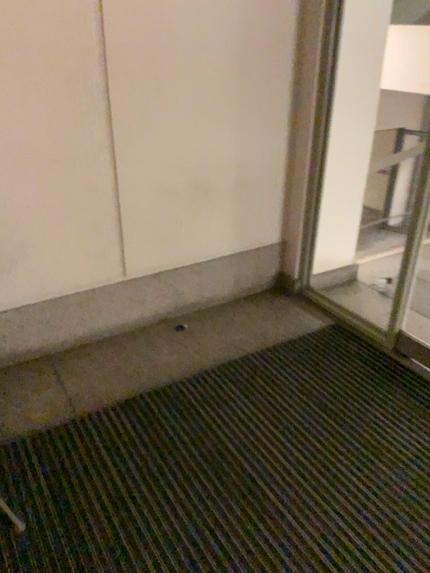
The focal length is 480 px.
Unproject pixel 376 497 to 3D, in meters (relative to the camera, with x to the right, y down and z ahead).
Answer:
(0.54, 0.72, 1.59)

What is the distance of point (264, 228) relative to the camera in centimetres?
267

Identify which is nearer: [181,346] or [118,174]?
[118,174]

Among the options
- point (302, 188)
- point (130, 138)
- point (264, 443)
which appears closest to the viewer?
point (264, 443)

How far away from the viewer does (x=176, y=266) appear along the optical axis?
2.48 m

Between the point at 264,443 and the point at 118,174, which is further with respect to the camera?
the point at 118,174

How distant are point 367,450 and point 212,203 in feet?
4.39

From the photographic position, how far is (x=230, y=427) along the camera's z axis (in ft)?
6.12

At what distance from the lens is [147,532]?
58.0 inches

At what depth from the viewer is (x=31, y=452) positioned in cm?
174

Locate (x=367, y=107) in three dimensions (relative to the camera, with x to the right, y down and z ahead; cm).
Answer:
(81, -92, 255)

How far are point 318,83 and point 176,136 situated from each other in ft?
2.52

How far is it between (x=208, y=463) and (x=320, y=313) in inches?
46.9

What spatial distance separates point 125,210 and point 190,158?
39cm

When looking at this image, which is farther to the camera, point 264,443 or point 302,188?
point 302,188

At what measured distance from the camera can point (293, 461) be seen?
5.66ft

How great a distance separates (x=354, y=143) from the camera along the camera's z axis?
261 centimetres

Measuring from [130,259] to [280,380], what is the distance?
2.96 ft

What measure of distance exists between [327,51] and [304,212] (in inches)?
31.7

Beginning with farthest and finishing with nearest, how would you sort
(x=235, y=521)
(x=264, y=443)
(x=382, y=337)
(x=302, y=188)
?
1. (x=302, y=188)
2. (x=382, y=337)
3. (x=264, y=443)
4. (x=235, y=521)

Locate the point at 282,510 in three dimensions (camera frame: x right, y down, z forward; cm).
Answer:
(22, 74, 155)

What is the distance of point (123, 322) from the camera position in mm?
2426

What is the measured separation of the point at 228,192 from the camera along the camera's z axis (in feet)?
8.04
